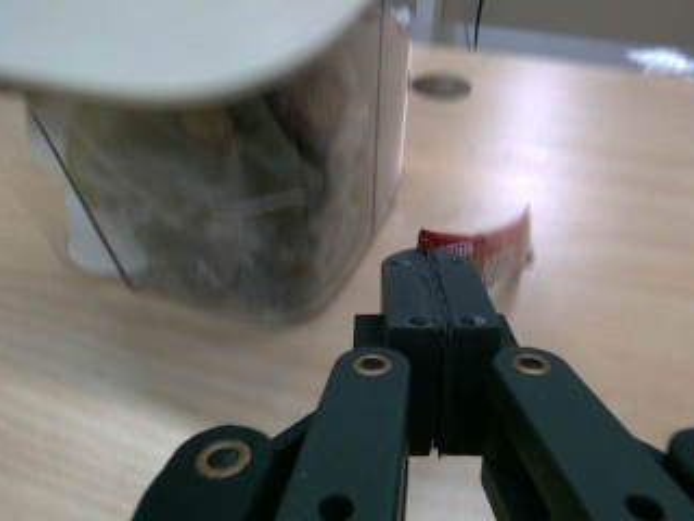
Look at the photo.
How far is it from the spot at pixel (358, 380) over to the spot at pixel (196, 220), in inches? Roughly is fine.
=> 5
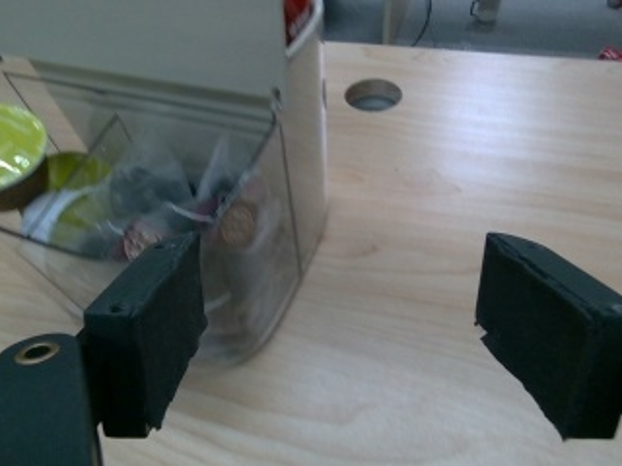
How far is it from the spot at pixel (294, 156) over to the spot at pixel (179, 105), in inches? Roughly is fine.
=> 2
